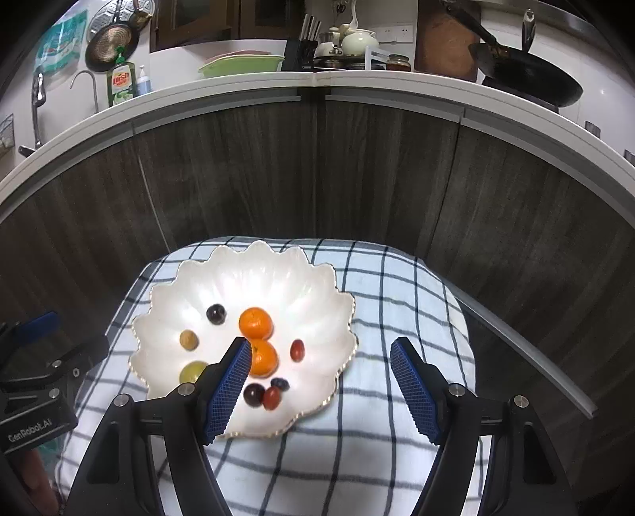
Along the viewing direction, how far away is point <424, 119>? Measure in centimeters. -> 34.3 cm
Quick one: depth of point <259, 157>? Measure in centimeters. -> 53.0 cm
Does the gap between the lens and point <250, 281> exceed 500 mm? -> Nope
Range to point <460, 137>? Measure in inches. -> 12.2 in
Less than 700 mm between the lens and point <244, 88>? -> Yep
